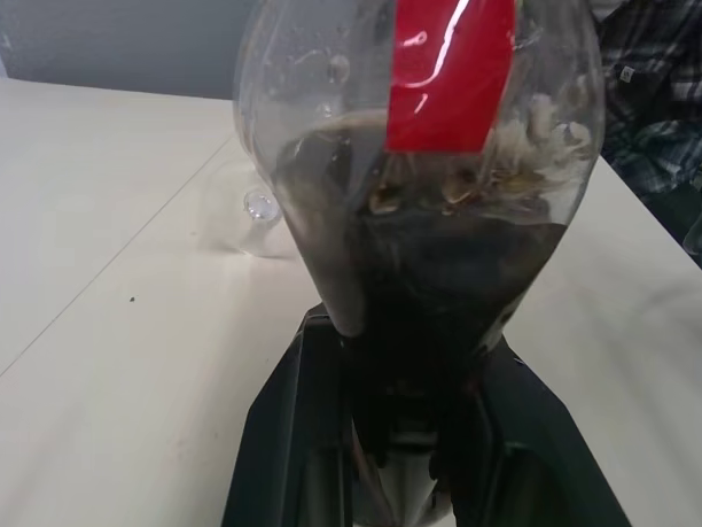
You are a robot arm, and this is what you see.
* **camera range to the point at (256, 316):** 25.1 cm
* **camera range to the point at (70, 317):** 24.1 cm
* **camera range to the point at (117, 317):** 24.4 cm
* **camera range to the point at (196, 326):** 24.1 cm
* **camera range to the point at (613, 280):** 30.2 cm
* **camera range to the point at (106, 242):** 30.1 cm
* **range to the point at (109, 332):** 23.4 cm
